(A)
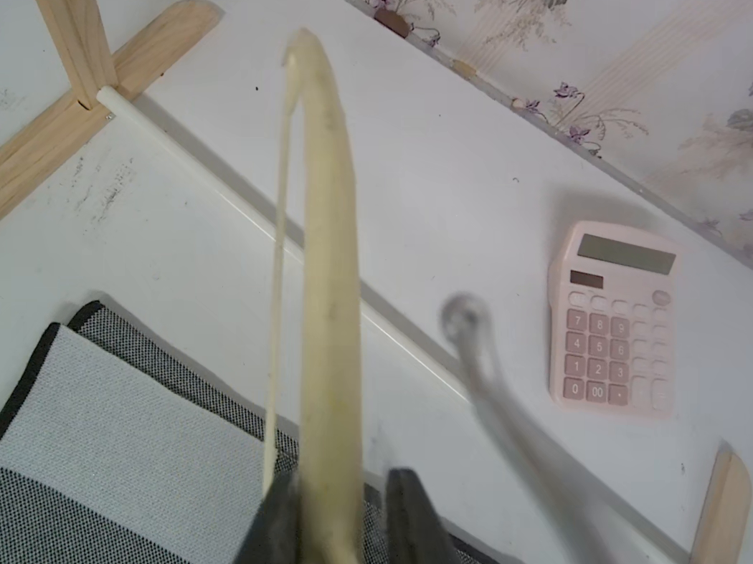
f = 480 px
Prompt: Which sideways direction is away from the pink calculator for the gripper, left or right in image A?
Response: left

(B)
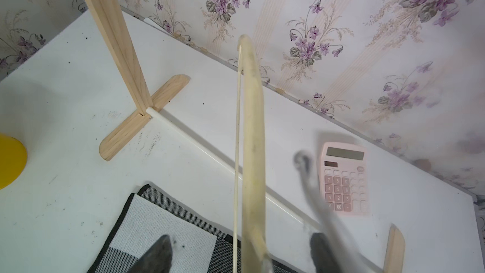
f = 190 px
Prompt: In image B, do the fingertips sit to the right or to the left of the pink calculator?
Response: left

